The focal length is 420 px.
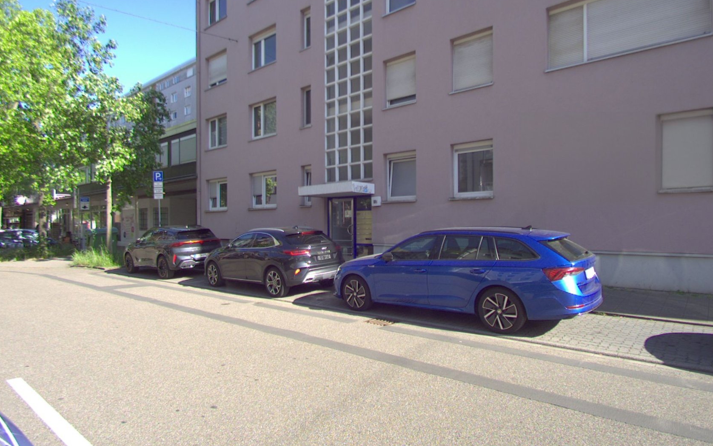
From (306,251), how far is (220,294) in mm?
2571

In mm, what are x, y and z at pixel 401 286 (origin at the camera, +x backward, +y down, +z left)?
(-7088, 1021, -746)

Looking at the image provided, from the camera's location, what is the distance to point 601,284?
628 cm

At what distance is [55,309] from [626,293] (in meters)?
11.1

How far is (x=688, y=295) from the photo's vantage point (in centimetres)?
798

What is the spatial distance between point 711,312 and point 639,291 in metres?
1.77

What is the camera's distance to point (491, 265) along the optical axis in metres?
6.15

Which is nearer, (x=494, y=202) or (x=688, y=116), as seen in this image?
(x=688, y=116)

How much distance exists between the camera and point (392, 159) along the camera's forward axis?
1286 centimetres

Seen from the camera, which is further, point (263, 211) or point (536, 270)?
point (263, 211)

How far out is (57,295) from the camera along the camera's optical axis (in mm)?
9866

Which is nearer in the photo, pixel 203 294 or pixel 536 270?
pixel 536 270

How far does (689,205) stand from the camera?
8.20 metres

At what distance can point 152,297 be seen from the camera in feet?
31.7

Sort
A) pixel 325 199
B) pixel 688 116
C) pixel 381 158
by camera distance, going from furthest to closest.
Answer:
1. pixel 325 199
2. pixel 381 158
3. pixel 688 116

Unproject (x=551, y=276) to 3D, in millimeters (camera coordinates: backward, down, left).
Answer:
(-5662, 685, -2569)

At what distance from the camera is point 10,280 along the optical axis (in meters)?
13.2

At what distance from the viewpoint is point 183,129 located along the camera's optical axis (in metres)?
24.7

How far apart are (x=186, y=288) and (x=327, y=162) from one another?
623 centimetres

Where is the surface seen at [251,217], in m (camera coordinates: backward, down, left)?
(-17.09, -0.22, 4.28)

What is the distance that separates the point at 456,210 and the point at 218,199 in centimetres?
1190

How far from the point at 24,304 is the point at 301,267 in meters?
5.73

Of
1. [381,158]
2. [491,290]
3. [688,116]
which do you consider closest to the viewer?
[491,290]
